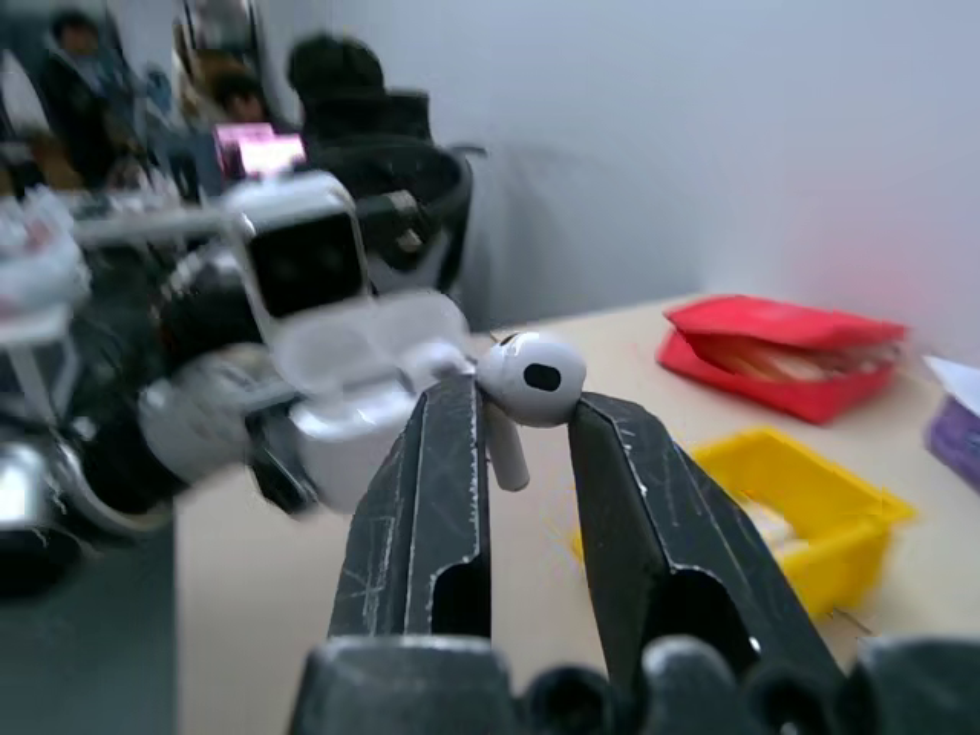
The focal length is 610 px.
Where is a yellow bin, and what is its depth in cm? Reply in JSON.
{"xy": [774, 466], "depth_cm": 43.0}
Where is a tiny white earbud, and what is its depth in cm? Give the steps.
Pixel: (532, 374)
Edges: (501, 343), (572, 413)
Apparent size = √((572 − 501)² + (413 − 343)²) = 100 px
Real size ≈ 1.6 cm
Depth = focal length × real size / apparent size = 610 × 1.6 / 100 = 9.8 cm
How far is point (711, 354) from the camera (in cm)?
64.9
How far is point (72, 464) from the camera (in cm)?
30.2
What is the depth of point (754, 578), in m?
0.060
